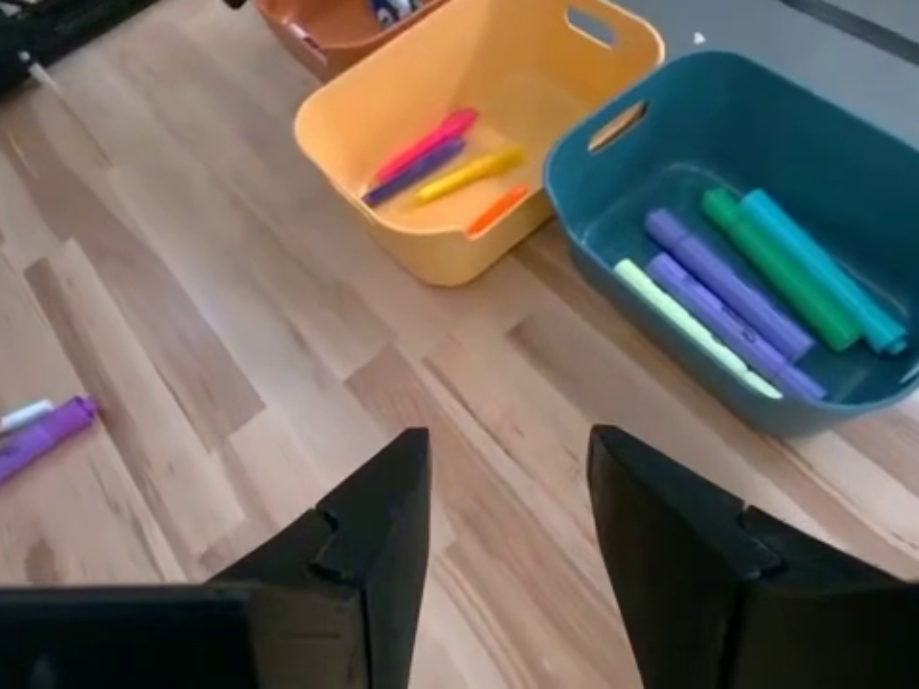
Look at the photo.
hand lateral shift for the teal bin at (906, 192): right: 21.8 cm
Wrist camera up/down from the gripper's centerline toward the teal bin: up
